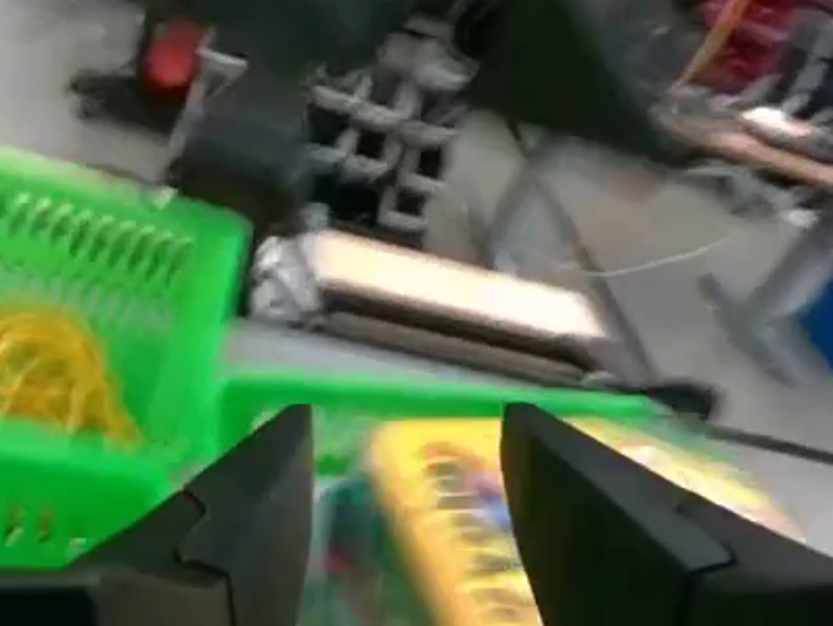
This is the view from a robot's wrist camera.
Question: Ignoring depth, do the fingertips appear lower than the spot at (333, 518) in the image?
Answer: no

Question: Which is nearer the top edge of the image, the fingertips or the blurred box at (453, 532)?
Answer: the fingertips

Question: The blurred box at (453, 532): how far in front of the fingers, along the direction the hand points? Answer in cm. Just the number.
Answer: 2.8

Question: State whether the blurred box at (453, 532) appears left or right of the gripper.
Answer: right

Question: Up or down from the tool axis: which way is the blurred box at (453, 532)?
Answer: down

